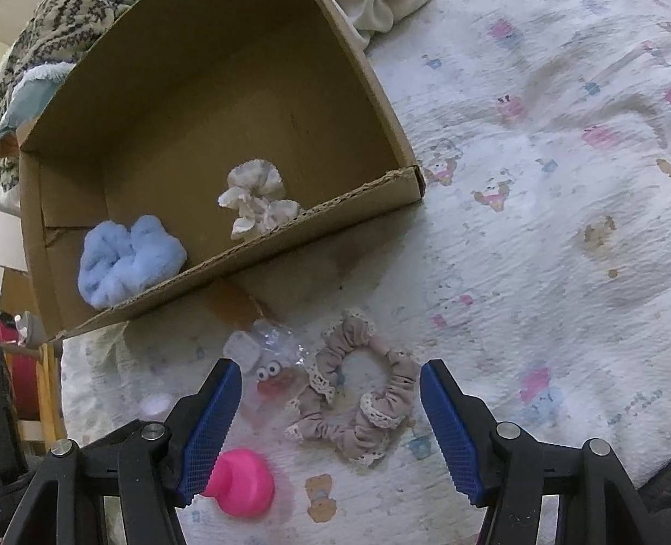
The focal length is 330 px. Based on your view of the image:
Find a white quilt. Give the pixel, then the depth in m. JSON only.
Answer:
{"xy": [580, 147], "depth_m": 0.145}

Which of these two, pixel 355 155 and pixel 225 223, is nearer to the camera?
pixel 355 155

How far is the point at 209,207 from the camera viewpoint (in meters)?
0.24

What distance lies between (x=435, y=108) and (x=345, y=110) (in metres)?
0.06

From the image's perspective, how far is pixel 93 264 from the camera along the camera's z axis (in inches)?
8.36

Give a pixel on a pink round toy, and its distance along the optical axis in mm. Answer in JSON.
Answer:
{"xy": [244, 487], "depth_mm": 154}

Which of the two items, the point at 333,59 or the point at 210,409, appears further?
the point at 333,59

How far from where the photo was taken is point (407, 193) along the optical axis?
0.15 m

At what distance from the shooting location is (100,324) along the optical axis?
0.644 ft

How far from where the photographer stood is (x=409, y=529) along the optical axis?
4.63 inches

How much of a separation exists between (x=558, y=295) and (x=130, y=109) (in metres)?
0.34

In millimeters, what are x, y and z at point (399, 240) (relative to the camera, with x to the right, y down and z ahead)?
(34, -17, 177)

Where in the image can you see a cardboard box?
(352, 62)

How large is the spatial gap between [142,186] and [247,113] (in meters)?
0.12

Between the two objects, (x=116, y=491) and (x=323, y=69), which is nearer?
(x=116, y=491)

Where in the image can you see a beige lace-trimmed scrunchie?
(363, 403)

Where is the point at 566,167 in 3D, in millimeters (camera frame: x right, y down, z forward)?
(128, -59, 147)

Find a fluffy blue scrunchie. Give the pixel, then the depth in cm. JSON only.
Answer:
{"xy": [127, 259], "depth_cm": 21.1}

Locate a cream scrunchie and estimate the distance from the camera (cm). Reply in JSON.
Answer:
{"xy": [255, 200], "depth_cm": 19.5}

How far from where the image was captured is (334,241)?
0.20 m

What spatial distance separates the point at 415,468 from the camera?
13.3 centimetres

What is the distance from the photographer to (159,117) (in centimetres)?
25.3

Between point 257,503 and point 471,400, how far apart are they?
141mm
